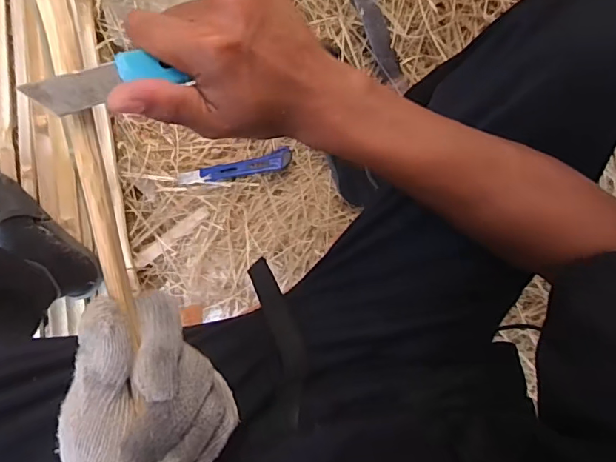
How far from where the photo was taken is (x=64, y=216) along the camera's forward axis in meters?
0.752

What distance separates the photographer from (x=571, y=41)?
1.130 feet

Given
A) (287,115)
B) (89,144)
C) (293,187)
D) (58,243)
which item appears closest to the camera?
(89,144)

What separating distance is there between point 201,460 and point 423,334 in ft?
0.817

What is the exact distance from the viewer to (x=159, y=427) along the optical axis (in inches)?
9.60

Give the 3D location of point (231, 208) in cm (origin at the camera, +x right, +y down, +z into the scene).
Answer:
(-12.1, -3.6, 77.1)

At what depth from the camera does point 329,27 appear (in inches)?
28.42

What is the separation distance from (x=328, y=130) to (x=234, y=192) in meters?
0.488

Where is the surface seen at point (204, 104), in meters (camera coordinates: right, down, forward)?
(-0.054, -0.067, 0.258)

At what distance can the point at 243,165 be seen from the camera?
0.757m

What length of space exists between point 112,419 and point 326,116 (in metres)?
0.200

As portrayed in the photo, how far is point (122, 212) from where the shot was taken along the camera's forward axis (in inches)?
29.63

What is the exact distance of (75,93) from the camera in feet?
0.719

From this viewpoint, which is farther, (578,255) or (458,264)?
(458,264)

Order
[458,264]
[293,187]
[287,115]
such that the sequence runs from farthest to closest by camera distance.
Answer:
[293,187] > [458,264] > [287,115]

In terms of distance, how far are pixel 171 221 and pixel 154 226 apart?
2.7 cm

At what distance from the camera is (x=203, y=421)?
261 millimetres

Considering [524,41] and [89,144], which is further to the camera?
[524,41]

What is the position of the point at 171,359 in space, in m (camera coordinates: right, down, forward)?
(-0.068, 0.064, 0.245)

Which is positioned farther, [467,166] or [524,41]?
[524,41]

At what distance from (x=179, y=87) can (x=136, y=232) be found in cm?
56.8

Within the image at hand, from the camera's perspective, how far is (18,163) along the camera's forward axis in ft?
2.444

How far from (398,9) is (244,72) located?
555 millimetres
